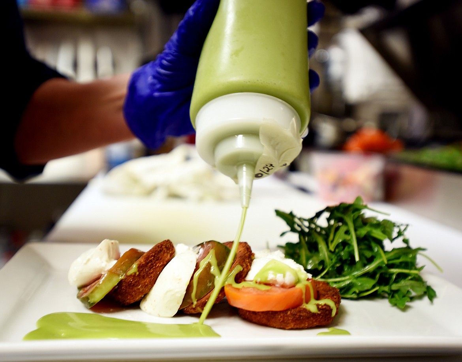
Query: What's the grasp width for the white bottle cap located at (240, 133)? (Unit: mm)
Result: 61 millimetres
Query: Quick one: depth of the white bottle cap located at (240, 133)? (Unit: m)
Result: 0.345 metres
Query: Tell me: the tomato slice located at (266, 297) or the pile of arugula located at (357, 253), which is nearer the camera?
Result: the tomato slice
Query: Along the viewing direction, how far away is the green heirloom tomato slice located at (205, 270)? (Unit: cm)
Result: 36.2 centimetres
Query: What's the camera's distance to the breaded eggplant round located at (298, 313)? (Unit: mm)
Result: 338 millimetres
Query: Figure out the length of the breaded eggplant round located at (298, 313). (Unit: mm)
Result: 61 millimetres
